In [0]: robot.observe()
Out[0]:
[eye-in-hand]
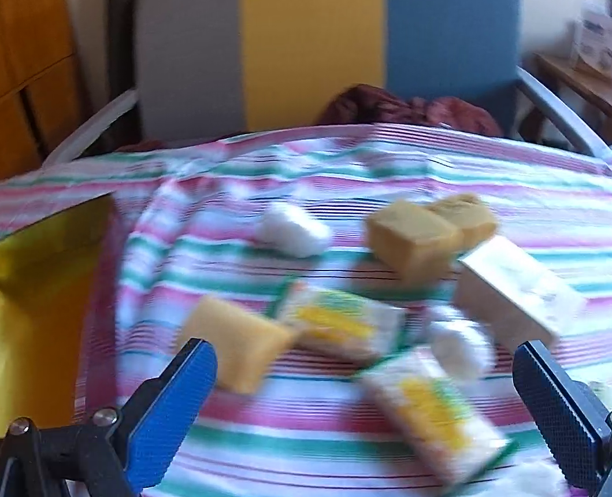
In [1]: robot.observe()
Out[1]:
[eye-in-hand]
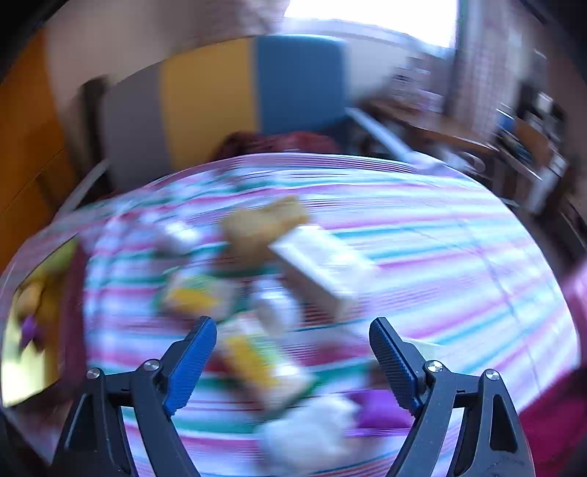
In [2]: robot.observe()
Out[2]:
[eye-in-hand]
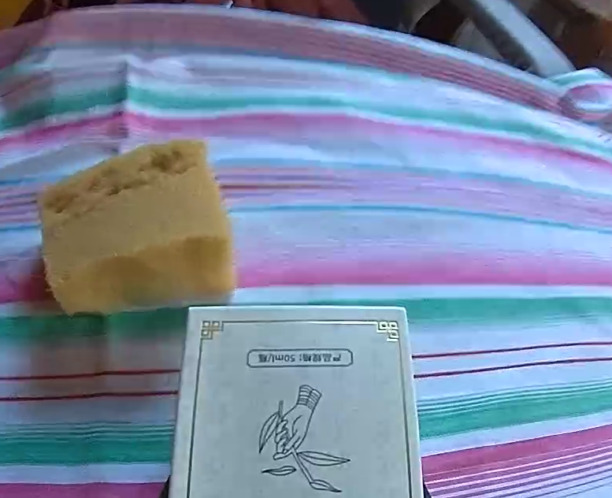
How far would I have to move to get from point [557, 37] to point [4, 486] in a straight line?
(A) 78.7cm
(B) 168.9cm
A

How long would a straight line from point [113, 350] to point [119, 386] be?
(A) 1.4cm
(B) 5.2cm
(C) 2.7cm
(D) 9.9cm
A

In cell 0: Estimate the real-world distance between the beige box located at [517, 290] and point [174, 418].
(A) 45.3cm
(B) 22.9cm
B

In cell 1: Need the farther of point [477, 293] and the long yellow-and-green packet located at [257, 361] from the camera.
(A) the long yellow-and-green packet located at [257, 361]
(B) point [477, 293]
B

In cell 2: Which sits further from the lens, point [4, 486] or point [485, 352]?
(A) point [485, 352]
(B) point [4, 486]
A

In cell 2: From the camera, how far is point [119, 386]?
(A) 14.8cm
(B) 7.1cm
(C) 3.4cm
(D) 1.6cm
A

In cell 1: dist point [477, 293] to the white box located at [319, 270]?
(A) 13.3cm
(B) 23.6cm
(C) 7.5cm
B

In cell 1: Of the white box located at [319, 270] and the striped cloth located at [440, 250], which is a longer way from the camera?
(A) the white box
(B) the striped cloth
B

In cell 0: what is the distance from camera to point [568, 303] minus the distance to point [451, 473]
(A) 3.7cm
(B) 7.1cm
A

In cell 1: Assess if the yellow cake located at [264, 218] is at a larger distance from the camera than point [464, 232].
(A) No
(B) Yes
A

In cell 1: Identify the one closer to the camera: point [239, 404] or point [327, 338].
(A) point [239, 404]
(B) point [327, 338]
A

